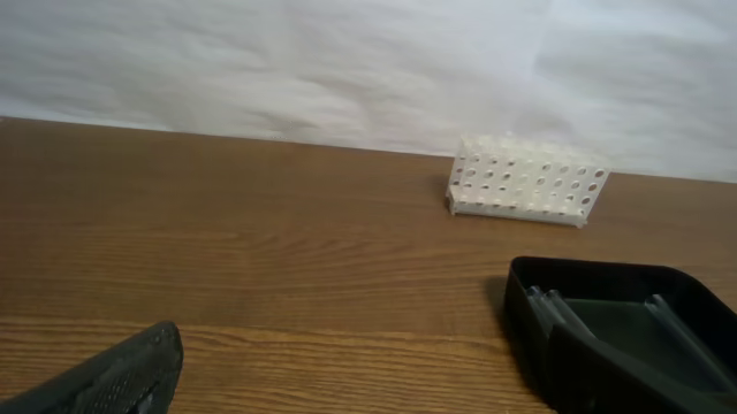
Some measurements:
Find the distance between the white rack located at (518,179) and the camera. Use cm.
46.3
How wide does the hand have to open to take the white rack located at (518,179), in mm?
100
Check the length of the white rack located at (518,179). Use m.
0.191
